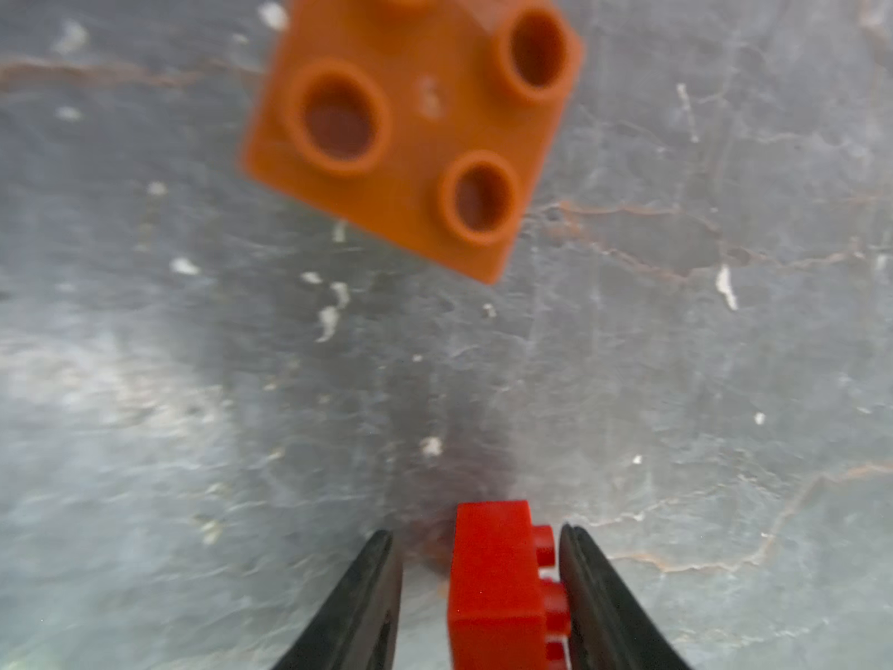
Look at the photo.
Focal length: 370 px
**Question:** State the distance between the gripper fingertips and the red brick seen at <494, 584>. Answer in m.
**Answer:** 0.020

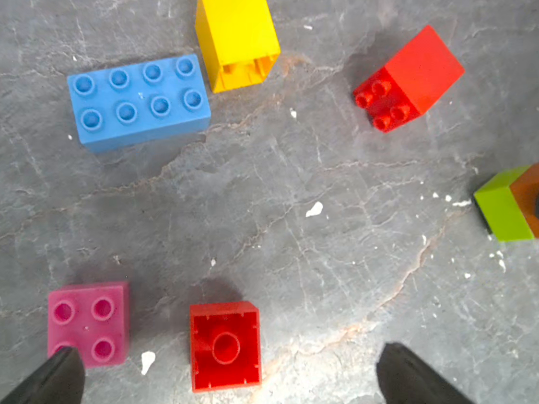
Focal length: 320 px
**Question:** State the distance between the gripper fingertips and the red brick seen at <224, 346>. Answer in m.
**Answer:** 0.058

